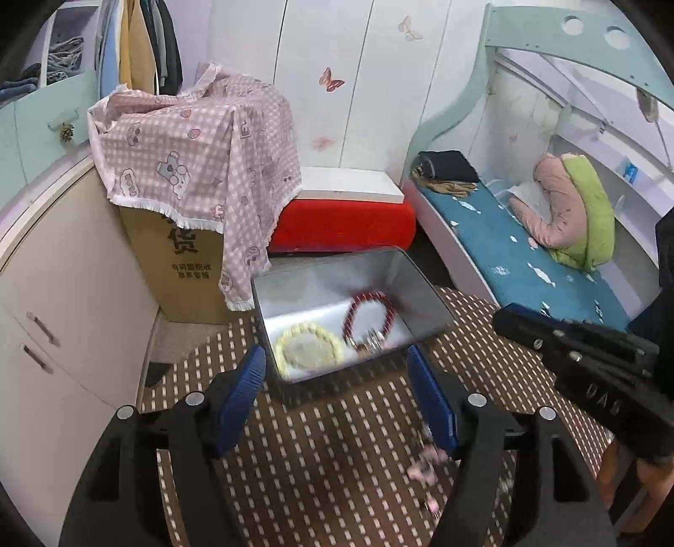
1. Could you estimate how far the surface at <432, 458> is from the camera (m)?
0.169 metres
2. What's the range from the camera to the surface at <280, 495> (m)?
0.141 metres
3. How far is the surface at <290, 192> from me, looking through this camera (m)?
1.078 metres
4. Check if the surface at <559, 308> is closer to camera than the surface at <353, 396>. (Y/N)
N
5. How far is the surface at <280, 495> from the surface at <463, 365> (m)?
0.212 metres
